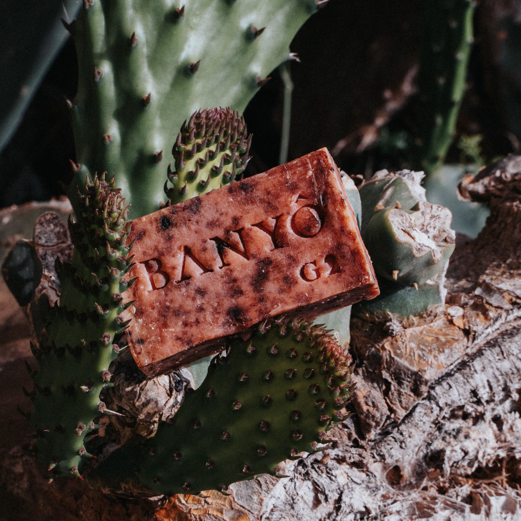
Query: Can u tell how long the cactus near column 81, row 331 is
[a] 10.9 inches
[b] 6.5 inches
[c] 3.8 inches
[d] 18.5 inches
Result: c
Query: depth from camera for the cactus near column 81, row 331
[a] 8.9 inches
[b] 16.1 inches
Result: a
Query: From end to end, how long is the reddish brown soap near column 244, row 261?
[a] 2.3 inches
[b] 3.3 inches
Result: b
